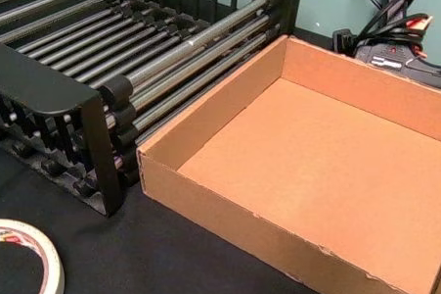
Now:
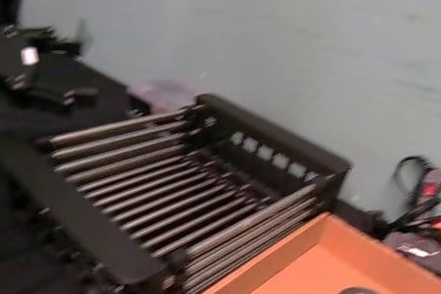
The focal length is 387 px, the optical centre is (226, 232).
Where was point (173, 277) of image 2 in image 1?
[115, 115]
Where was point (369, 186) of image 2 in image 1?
[331, 5]
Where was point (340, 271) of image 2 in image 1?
[310, 100]
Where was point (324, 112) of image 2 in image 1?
out of view
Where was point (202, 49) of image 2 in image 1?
out of view
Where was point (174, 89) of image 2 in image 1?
out of view
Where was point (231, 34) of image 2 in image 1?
out of view
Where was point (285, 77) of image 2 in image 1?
out of view
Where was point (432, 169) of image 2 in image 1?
out of view
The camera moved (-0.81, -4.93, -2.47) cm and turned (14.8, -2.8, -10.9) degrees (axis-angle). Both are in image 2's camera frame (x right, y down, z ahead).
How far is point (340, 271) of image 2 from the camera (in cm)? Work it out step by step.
In image 1: (310, 100)
Lens distortion: small
Without the rotation = (310, 100) rotated by (-14.8, 2.8, 10.9) degrees = (339, 222)
Parallax in y = 222 − 271 = -49 px
Pixels from centre = 222 − 232 = -10 px
Depth = (focal length × move down − pixels from centre × move ahead) / parallax = (387 × (-4.93) − (-10) × (-2.47)) / (-49) = (-1907.91 − 24.7) / (-49) = -1932.61 / (-49) = 39.4 cm
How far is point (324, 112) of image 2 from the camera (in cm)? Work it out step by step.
In image 1: out of view, so can't triangulate
Depth ≈ 48.3 cm
